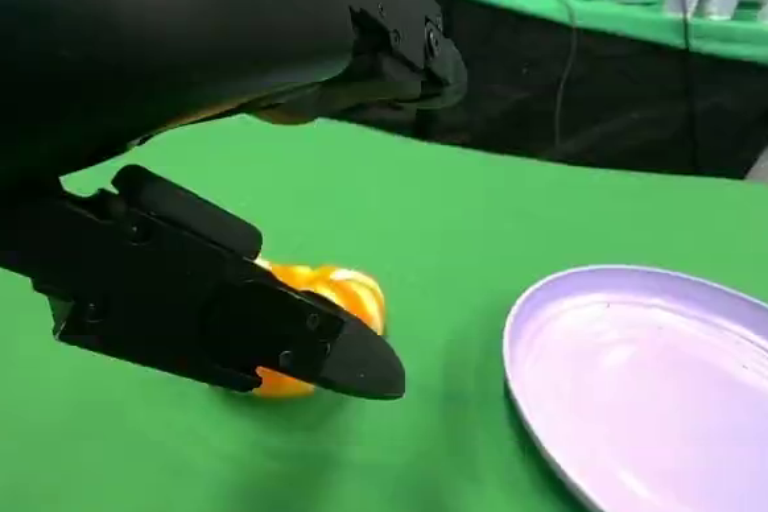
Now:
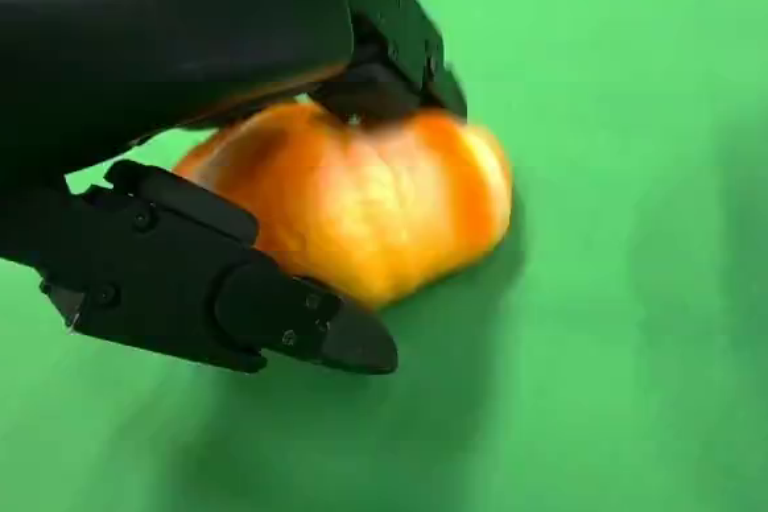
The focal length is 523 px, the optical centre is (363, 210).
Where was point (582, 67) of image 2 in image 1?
[425, 253]
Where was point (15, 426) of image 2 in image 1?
[64, 431]
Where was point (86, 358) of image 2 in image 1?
[110, 391]
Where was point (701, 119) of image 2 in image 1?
[479, 297]
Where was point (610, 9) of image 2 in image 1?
[442, 218]
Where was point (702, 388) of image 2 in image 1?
[463, 422]
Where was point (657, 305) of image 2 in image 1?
[449, 386]
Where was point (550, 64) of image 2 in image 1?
[408, 246]
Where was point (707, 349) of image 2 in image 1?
[467, 406]
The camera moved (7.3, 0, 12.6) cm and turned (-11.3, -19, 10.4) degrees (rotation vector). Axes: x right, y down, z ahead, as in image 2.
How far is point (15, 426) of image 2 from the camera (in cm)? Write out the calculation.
Match in image 1: (64, 431)
Lens distortion: small
Without the rotation = (64, 431) rotated by (11.3, 19, -10.4) degrees = (302, 328)
Shift in x = 302 − 15 = 287 px
Pixels from centre = 302 − 363 = -61 px
Depth = (focal length × move right − pixels from centre × move ahead) ÷ shift = (523 × 7.3 − (-61) × 12.6) ÷ 287 = (3817.9 − (-768.6)) ÷ 287 = 4586.5 ÷ 287 = 16.0 cm
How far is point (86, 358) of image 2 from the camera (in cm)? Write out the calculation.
Match in image 1: (110, 391)
Lens distortion: small
Without the rotation = (110, 391) rotated by (11.3, 19, -10.4) degrees = (329, 293)
Shift in x = 329 − 86 = 243 px
Pixels from centre = 329 − 363 = -34 px
Depth = (focal length × move right − pixels from centre × move ahead) ÷ shift = (523 × 7.3 − (-34) × 12.6) ÷ 243 = (3817.9 − (-428.4)) ÷ 243 = 4246.3 ÷ 243 = 17.5 cm
